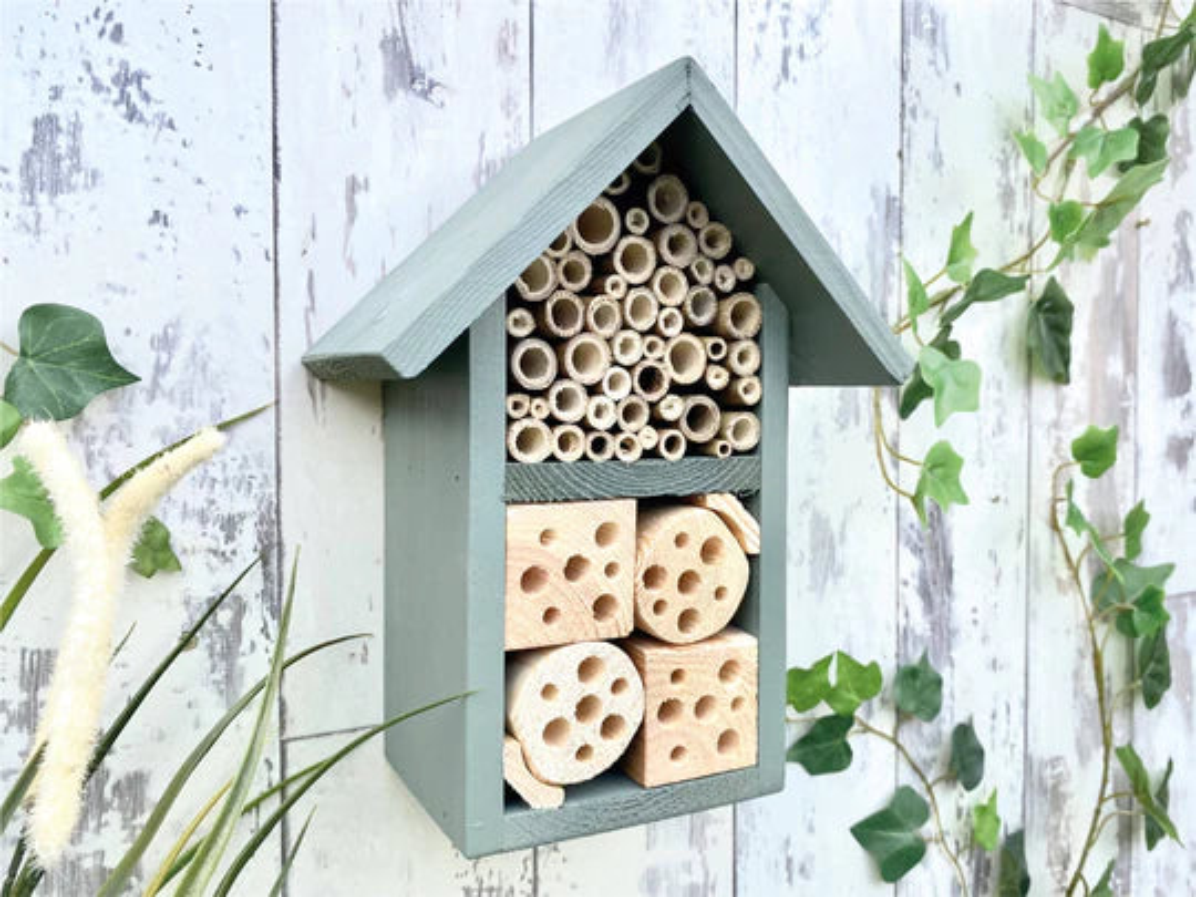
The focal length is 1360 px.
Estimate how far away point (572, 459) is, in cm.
41.7
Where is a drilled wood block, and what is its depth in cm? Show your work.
Location: (694, 707)
Opposite edges: (667, 782), (725, 630)
Size in pixels = sqrt((725 - 667)**2 + (782 - 630)**2) = 163 px
Physical size ~ 5.2 cm
Depth = focal length * physical size / size in pixels = 1360 * 5.2 / 163 = 43.4 cm
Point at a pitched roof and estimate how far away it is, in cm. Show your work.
Location: (565, 191)
Opposite edges: (308, 351), (813, 227)
Size in pixels = sqrt((813 - 308)**2 + (351 - 227)**2) = 520 px
Physical size ~ 15.8 cm
Depth = focal length * physical size / size in pixels = 1360 * 15.8 / 520 = 41.3 cm
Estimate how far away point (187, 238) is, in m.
0.45
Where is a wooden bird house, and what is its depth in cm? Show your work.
Location: (603, 466)
Opposite edges: (543, 838), (669, 67)
Size in pixels = sqrt((669 - 543)**2 + (838 - 67)**2) = 781 px
Physical size ~ 24.4 cm
Depth = focal length * physical size / size in pixels = 1360 * 24.4 / 781 = 42.5 cm
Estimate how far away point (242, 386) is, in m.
0.46
